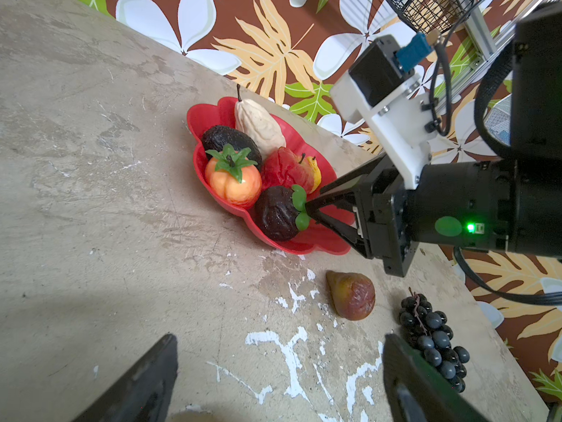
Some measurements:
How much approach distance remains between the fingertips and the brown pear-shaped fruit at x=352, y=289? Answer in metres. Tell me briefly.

Something like 0.144 m.

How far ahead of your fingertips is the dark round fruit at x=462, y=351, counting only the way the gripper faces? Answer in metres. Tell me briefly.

0.137 m or so.

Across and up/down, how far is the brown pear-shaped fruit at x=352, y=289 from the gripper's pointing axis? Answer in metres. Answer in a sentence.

You'd move 0.083 m right and 0.106 m down.

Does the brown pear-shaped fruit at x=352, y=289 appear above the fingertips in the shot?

Yes.

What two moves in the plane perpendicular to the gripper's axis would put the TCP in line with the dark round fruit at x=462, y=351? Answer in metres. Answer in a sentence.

It's 0.236 m right and 0.200 m down in the gripper's frame.

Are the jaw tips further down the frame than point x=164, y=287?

Yes.

